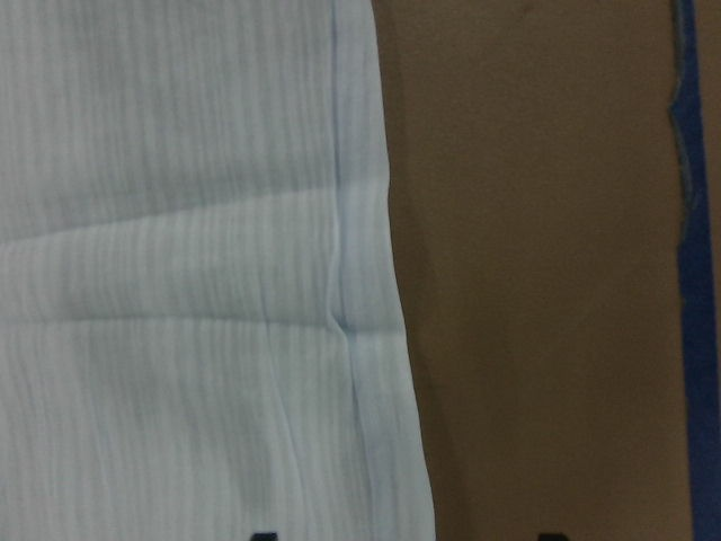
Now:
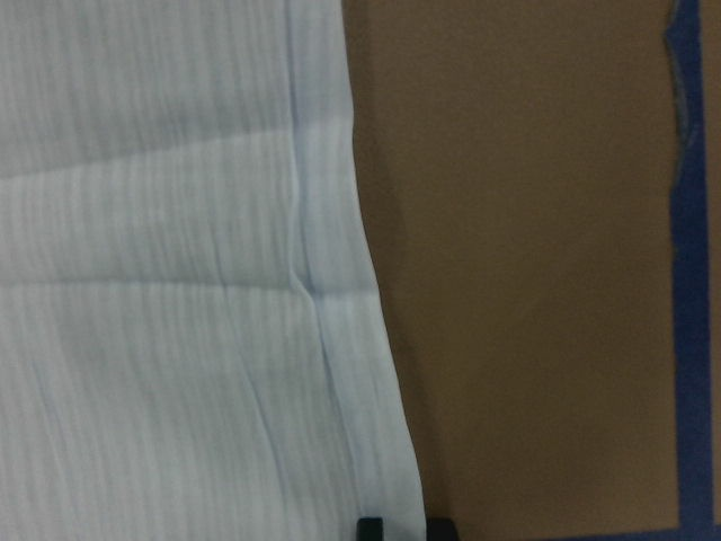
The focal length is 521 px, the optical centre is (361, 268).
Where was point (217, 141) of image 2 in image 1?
[269, 197]
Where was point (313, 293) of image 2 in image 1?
[347, 332]
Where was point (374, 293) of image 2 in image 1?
[402, 334]
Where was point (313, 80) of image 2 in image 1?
[354, 146]
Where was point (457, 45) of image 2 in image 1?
[482, 117]
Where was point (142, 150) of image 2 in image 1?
[202, 203]
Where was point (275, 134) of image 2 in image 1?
[320, 192]
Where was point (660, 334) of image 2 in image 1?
[672, 381]
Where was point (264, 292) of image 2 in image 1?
[302, 329]
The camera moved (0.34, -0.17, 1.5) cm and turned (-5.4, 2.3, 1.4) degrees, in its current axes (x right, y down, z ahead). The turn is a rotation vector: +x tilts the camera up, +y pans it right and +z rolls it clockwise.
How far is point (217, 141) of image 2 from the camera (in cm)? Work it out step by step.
Same point in image 1: (269, 197)
Lens distortion: small
With the camera's turn undone = (269, 197) rotated by (5.4, -2.3, -1.4) degrees = (243, 148)
Disparity in x = 243 - 217 = 26 px
Pixels from centre = 243 - 361 = -118 px
Depth = (focal length * move right - pixels from centre * move ahead) / disparity = (521 * 0.34 - (-118) * 1.5) / 26 = (177.14 - (-177)) / 26 = 354.14 / 26 = 13.6 cm
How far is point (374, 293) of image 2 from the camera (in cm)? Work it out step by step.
Same point in image 1: (402, 334)
Lens distortion: small
With the camera's turn undone = (402, 334) rotated by (5.4, -2.3, -1.4) degrees = (382, 284)
Disparity in y = 284 - 293 = -9 px, too small to triangulate
Estimated depth: about 14.3 cm
